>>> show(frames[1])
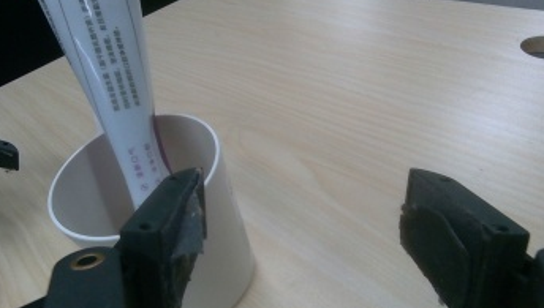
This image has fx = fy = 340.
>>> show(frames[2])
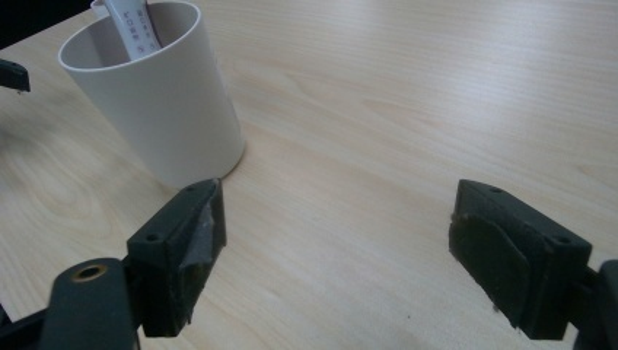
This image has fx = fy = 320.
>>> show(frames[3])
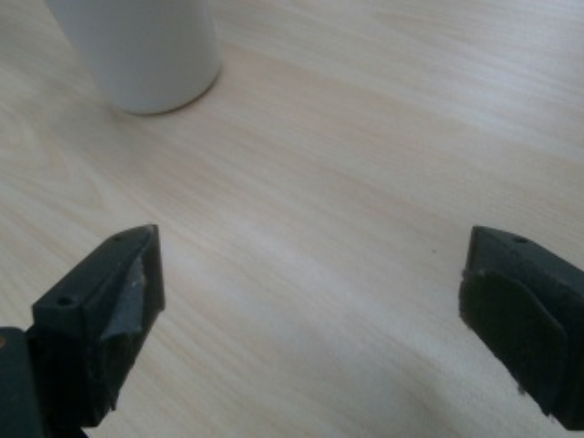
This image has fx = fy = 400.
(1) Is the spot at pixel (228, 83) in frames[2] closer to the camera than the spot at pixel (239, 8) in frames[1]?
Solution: yes
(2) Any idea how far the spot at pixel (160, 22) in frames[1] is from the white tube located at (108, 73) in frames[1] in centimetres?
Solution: 43.7
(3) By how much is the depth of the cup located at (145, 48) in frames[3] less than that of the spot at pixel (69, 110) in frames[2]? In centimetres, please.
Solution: 13.3
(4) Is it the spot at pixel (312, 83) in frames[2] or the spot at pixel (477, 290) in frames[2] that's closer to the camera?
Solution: spot at pixel (477, 290) in frames[2]
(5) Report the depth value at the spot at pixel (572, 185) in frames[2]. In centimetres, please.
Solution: 17.7
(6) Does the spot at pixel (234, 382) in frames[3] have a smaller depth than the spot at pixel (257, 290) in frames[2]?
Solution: yes
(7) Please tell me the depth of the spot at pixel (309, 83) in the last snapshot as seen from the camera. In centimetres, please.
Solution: 21.5
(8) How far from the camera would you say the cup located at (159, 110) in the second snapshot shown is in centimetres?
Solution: 17.0
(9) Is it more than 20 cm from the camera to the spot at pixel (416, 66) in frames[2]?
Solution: yes
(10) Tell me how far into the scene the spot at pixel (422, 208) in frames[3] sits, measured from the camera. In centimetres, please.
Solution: 16.4
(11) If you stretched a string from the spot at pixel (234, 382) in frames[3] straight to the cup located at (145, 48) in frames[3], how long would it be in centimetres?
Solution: 15.3
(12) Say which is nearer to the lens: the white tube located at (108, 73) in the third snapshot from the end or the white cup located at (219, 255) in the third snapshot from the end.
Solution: white tube
